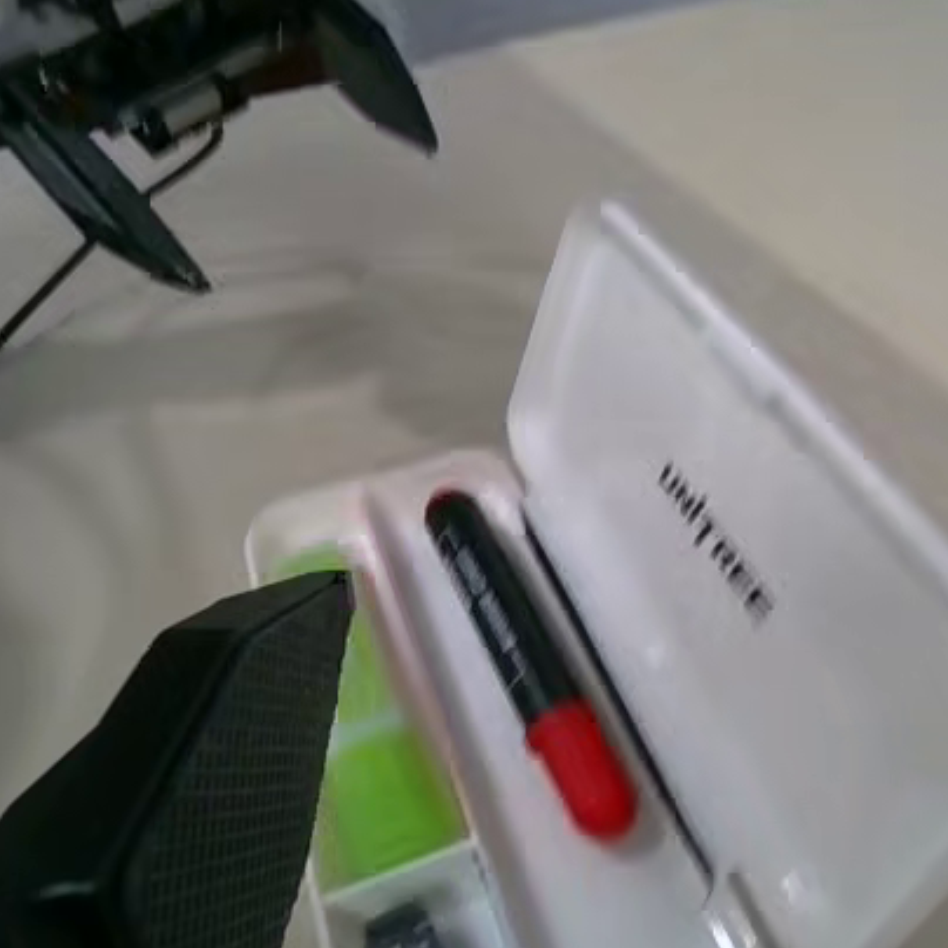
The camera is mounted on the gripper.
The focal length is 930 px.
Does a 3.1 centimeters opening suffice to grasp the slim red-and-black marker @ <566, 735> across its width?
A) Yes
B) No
A
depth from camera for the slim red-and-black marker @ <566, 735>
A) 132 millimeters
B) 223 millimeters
B
